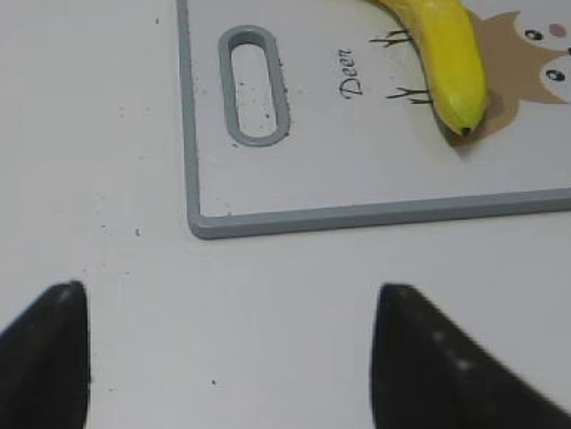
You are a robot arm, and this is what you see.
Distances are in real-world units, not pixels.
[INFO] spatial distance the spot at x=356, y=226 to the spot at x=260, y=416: 11.8 cm
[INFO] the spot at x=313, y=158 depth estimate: 43.3 cm
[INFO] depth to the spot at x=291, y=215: 40.7 cm
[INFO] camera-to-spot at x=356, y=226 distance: 41.1 cm
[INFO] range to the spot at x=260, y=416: 35.0 cm
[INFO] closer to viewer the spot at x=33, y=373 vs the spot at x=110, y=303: the spot at x=33, y=373
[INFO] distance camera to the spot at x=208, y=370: 36.1 cm
